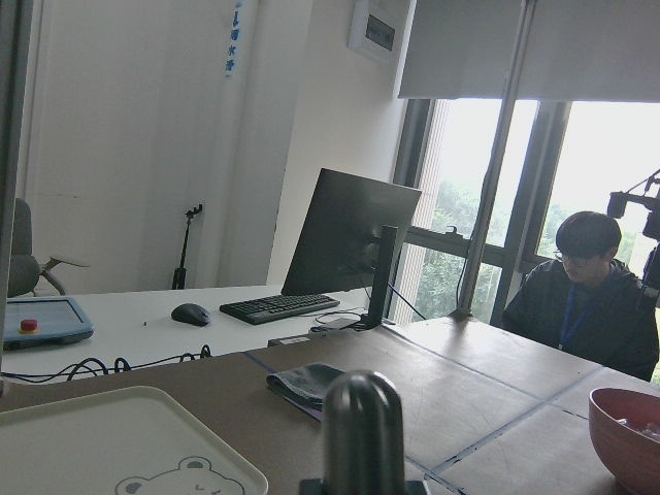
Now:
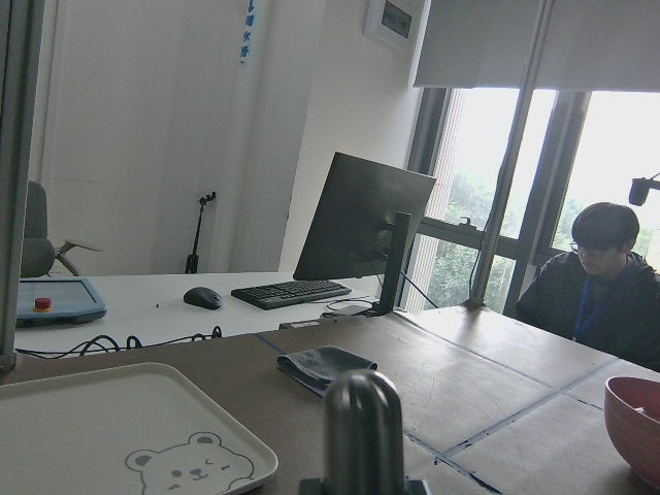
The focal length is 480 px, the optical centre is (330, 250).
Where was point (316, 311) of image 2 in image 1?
[304, 326]
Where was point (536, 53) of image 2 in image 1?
[516, 68]
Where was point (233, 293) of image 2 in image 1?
[222, 308]
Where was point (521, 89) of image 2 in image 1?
[503, 100]
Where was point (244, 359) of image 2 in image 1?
[234, 379]
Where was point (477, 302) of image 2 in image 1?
[464, 313]
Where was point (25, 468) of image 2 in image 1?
out of view
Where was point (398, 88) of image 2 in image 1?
[382, 99]
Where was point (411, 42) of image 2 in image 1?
[395, 55]
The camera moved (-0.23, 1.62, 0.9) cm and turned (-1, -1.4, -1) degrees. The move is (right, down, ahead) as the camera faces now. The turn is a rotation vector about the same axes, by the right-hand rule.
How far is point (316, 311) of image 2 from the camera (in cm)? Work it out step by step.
In image 1: (304, 326)
Lens distortion: small
Corrected for the turn = (304, 326) rotated by (1, 1.4, 1) degrees = (315, 317)
Disparity in y = 317 − 311 = 6 px, too small to triangulate
Estimated depth ≈ 140.5 cm
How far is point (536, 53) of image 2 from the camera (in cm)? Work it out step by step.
In image 1: (516, 68)
Lens distortion: small
Corrected for the turn = (516, 68) rotated by (1, 1.4, 1) degrees = (534, 60)
Disparity in y = 60 − 53 = 7 px, too small to triangulate
Estimated depth ≈ 129.9 cm
